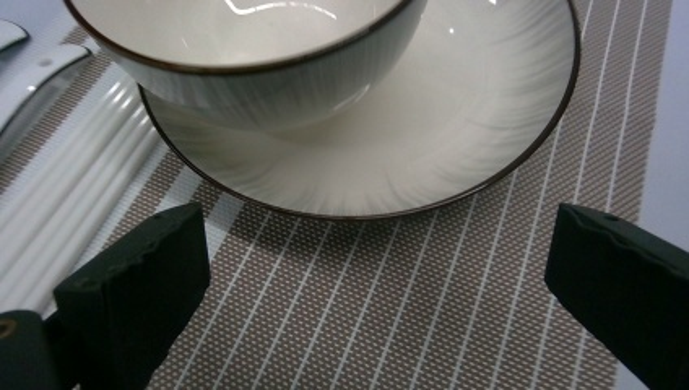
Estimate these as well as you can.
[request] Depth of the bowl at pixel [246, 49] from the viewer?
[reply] 17.5 cm
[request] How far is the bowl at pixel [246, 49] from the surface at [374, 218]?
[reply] 11.7 cm
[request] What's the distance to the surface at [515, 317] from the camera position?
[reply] 13.0 cm
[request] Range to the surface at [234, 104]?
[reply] 9.7 cm
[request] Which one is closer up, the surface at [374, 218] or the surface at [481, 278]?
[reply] the surface at [374, 218]
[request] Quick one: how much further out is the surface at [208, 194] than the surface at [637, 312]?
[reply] 8.7 cm
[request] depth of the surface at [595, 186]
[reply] 14.8 cm
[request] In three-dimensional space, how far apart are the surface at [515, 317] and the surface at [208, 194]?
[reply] 13.2 cm
